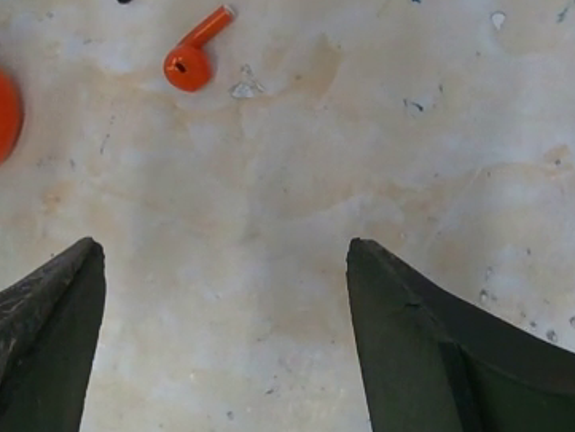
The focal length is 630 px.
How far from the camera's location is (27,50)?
238 mm

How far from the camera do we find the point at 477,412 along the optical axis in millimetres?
77

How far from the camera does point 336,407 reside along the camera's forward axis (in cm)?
20.5

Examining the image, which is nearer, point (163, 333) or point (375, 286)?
point (375, 286)

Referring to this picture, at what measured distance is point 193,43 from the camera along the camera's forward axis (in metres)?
0.212

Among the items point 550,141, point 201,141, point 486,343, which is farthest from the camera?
point 201,141

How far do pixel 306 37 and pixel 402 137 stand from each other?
46mm

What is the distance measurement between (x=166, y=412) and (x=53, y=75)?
0.133 meters

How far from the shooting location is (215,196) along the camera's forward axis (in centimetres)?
21.6

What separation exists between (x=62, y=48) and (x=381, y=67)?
12.4 cm

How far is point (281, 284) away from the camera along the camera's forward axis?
21.0 centimetres

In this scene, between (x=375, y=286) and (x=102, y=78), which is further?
(x=102, y=78)

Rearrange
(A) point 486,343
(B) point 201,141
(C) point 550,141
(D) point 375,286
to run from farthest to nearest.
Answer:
(B) point 201,141 → (C) point 550,141 → (D) point 375,286 → (A) point 486,343

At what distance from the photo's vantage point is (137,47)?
8.82 inches

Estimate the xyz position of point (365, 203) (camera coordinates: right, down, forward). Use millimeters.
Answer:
(25, -4, 201)

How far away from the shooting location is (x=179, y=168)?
0.220 m

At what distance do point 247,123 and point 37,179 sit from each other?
9.0cm

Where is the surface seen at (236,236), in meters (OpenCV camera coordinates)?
(-0.018, 0.007, 0.214)

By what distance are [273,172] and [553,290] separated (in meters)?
0.092

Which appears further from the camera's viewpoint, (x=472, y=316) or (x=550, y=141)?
(x=550, y=141)

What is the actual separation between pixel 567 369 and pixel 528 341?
13mm

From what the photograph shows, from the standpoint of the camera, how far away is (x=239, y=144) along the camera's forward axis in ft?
0.699

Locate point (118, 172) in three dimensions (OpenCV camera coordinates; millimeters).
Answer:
(-63, -16, 227)
